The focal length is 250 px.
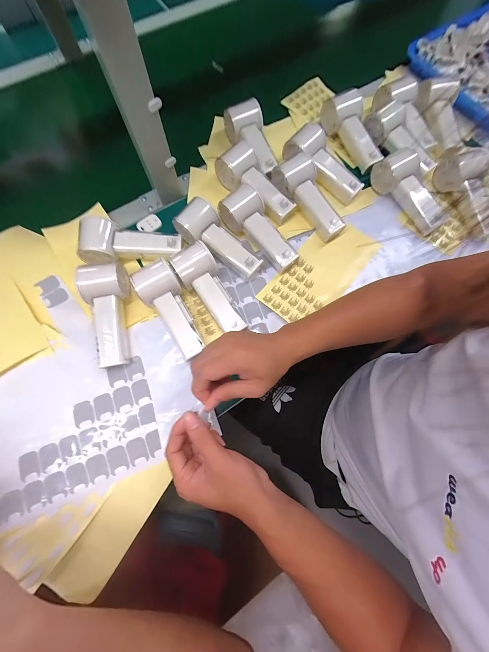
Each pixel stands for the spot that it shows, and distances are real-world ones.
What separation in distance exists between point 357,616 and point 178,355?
0.34 metres

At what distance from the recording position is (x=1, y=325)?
37.3cm

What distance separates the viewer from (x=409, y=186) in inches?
17.49

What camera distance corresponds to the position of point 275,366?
27.9cm

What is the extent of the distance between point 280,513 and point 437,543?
136mm

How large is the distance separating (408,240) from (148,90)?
447 mm

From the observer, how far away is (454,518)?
0.19 meters

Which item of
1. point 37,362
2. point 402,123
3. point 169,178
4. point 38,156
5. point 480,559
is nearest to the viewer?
point 480,559

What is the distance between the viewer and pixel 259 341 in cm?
28.5

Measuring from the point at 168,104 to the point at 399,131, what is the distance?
68.6 centimetres

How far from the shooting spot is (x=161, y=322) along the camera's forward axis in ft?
1.24

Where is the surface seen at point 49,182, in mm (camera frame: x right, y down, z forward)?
(-835, -616, 1077)

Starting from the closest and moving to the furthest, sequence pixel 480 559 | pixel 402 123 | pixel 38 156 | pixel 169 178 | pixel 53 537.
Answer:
1. pixel 480 559
2. pixel 53 537
3. pixel 169 178
4. pixel 402 123
5. pixel 38 156

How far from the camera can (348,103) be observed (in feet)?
1.55

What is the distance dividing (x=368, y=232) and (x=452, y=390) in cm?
31.8

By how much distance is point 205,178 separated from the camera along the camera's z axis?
1.539 feet

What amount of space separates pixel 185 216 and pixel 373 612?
0.55 metres

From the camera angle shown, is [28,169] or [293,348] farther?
[28,169]

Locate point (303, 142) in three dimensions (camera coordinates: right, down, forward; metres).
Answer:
(0.100, -0.314, 0.429)

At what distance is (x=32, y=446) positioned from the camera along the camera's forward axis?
0.33 meters

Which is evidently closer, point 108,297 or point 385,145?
point 108,297

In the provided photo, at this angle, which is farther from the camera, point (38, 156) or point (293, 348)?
point (38, 156)

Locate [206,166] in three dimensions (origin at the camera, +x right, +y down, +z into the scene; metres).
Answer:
(-0.070, -0.297, 0.466)
